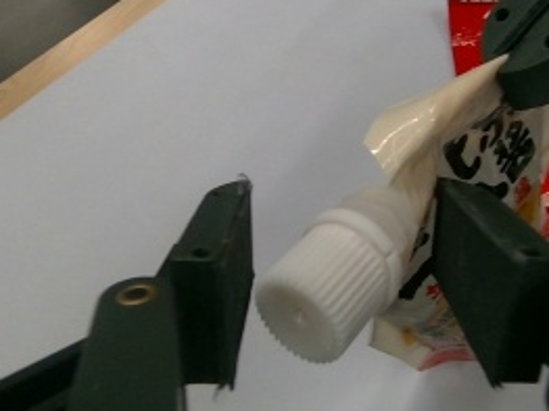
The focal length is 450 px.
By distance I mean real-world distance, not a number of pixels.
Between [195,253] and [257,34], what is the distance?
345 mm

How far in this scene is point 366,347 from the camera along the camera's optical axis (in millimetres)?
218

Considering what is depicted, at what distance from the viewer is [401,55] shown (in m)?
0.34

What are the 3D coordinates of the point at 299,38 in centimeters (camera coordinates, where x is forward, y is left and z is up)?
(37.2, -2.1, 13.9)

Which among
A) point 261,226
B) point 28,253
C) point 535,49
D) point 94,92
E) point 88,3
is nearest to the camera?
point 535,49

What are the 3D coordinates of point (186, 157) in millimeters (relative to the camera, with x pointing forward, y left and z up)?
(315, 60, 33)

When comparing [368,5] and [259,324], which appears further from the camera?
[368,5]

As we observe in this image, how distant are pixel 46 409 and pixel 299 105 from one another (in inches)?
11.07

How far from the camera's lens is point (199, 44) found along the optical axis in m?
0.39

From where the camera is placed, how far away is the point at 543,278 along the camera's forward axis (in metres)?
0.07

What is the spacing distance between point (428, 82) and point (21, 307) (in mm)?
297

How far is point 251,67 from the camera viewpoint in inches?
14.16

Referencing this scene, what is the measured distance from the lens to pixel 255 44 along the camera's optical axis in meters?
0.38

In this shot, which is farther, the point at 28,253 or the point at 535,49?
the point at 28,253

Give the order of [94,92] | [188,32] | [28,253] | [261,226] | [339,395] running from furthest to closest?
[188,32] → [94,92] → [28,253] → [261,226] → [339,395]

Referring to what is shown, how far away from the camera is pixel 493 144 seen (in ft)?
0.41

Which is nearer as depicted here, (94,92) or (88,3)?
(94,92)

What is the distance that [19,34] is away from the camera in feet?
5.52

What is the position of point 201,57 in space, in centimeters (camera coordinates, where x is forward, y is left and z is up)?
(38.1, 6.1, 12.5)

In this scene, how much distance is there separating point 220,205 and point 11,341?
0.22 m

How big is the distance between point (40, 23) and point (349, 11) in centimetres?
170.2

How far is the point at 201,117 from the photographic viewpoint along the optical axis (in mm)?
336

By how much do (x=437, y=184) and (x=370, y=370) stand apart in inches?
5.60
